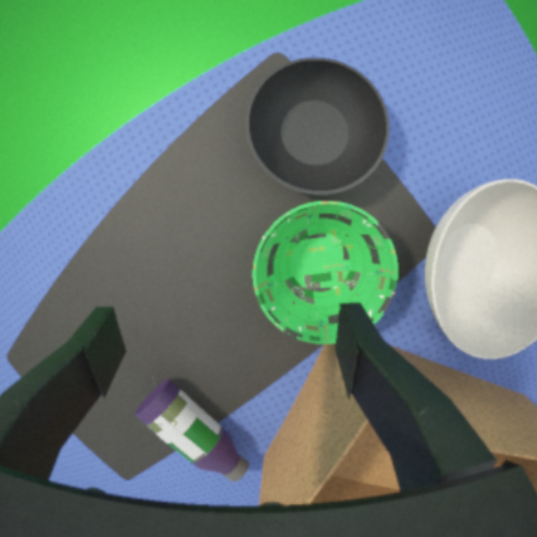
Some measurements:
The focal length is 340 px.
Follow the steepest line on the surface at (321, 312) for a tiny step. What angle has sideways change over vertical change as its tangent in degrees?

28

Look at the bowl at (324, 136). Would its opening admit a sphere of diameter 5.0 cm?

Yep

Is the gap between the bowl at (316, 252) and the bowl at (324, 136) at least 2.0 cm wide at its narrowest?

Nope

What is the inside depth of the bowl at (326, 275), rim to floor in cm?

5.1

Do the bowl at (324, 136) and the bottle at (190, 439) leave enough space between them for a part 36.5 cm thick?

Nope

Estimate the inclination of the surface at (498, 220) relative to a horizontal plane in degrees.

47

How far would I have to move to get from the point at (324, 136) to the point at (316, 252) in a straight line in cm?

10.2

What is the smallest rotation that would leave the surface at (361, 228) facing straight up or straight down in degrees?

64

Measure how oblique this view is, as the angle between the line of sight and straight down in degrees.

12

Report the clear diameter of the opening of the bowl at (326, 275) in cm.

10.5

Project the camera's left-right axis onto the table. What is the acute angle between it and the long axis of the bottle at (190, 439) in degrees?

47

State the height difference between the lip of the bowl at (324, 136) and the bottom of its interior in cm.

3.7

